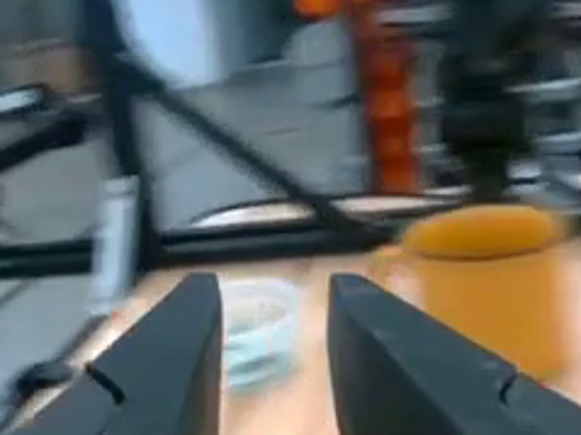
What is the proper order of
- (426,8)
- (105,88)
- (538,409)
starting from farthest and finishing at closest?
(105,88), (426,8), (538,409)

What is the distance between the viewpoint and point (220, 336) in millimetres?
90

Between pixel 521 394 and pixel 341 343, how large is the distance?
0.03 m

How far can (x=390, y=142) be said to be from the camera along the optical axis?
259.0 cm

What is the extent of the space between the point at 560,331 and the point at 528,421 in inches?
19.60

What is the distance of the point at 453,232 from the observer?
0.60 metres

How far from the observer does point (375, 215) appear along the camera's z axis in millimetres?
868

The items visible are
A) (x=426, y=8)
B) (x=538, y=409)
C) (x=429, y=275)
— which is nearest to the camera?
(x=538, y=409)

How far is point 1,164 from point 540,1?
61.7cm

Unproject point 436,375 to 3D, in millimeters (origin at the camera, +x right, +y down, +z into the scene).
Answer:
(13, 15, 77)

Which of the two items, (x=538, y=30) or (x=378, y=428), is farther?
(x=538, y=30)

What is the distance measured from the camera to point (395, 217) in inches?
33.93

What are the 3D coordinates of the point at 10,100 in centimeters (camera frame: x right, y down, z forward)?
(-34.8, -14.4, 93.6)

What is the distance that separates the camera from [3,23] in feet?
16.24

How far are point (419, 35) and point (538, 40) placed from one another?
0.10m

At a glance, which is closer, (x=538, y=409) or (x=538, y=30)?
(x=538, y=409)

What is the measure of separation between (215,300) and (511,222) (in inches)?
20.69

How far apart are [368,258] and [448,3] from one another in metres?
0.29

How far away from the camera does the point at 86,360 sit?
0.67 meters

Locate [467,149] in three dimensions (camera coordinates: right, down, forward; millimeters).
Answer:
(162, -65, 759)

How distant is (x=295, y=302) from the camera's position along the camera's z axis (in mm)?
656

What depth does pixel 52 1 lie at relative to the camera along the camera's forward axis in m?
4.94

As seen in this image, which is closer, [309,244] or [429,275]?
[429,275]
